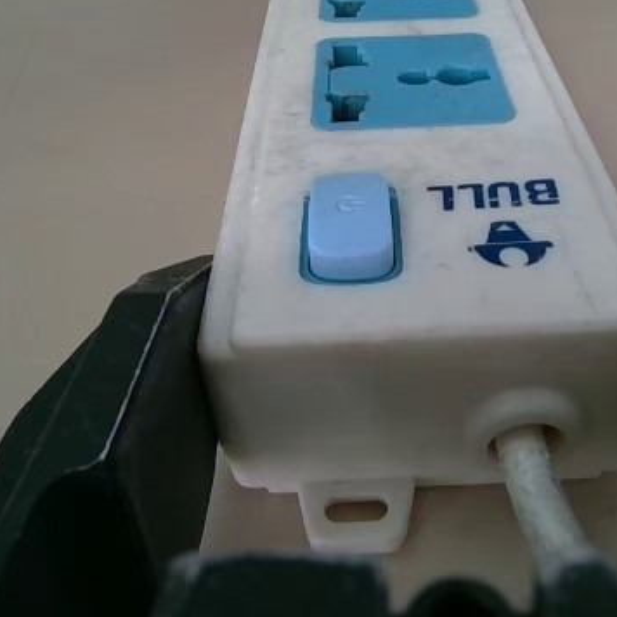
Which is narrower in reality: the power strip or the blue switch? blue switch
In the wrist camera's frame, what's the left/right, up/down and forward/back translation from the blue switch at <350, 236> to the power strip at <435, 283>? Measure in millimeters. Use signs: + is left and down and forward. (-10, 5, -2)
